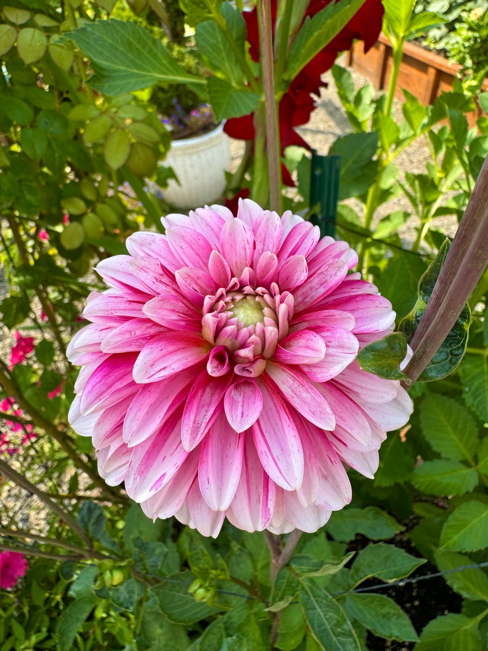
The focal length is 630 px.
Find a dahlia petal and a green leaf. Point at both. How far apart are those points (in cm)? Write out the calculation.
Dahlia petal: at (278, 441), depth ≈ 25.5 cm
Green leaf: at (455, 334), depth ≈ 23.3 cm
Gap in the image plane ≈ 7.7 cm
Depth gap = 25.5 - 23.3 = 2.2 cm
Distance = sqrt(gap in the image plane^2 + depth gap^2) = sqrt(7.7^2 + 2.2^2) = 8.0 cm
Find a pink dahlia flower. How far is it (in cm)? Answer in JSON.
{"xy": [235, 371], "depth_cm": 27.0}
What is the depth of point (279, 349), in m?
0.273
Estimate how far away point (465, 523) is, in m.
0.391
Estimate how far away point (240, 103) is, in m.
0.336
